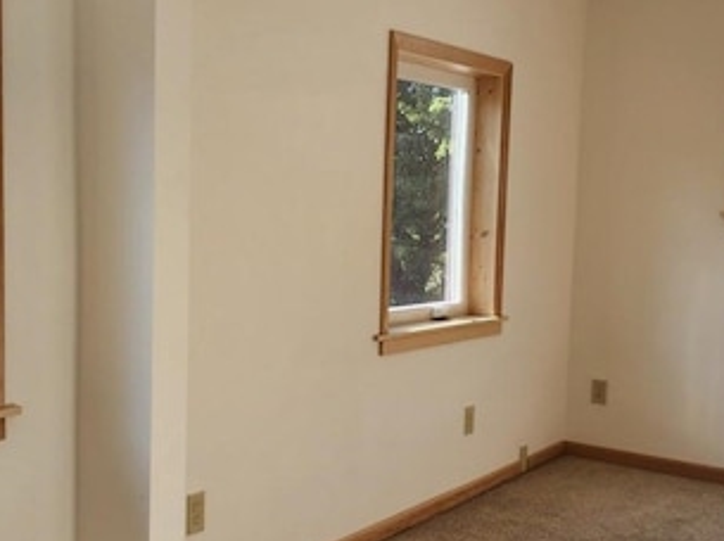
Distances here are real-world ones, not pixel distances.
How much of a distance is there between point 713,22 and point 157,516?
366 centimetres

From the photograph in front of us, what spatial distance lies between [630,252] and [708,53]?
995 millimetres

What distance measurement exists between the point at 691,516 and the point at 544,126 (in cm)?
185

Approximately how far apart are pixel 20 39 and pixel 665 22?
352 centimetres

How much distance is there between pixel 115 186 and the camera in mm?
2202

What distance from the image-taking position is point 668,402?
485cm

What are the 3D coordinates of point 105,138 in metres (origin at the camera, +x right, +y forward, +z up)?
(-0.62, 2.21, 0.32)

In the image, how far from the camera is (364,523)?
3530mm

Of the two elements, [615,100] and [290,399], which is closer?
[290,399]

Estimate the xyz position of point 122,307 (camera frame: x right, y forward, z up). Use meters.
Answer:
(-0.58, 2.21, -0.09)

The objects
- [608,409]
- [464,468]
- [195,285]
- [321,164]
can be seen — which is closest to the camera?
[195,285]

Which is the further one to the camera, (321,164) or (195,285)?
(321,164)

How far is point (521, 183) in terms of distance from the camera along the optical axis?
4.45m

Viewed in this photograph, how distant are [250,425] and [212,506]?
0.28m

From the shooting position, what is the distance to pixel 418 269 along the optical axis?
4.01 meters

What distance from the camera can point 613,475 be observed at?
4750 mm

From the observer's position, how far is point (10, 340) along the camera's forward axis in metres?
2.14

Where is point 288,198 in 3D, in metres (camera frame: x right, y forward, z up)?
(-0.24, 3.04, 0.23)

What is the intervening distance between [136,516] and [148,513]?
4 centimetres

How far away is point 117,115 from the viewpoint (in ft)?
7.17

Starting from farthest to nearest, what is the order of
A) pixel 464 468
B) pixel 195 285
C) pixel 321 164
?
pixel 464 468 > pixel 321 164 > pixel 195 285

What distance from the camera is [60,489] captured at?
2.30m
